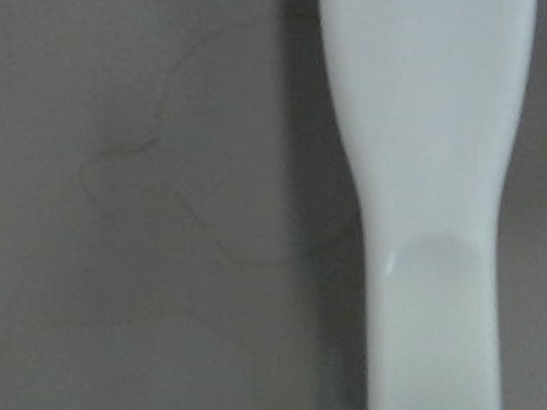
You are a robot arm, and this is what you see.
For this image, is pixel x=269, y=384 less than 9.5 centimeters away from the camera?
No.
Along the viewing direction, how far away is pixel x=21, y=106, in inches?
Its depth is about 8.4 inches.
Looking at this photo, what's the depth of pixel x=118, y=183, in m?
0.216 meters, roughly.
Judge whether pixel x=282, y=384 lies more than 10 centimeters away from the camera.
Yes.
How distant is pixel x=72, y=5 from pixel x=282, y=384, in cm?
About 12.1 centimeters, straight-line.
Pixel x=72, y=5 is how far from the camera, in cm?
The depth is 20.9 centimeters.
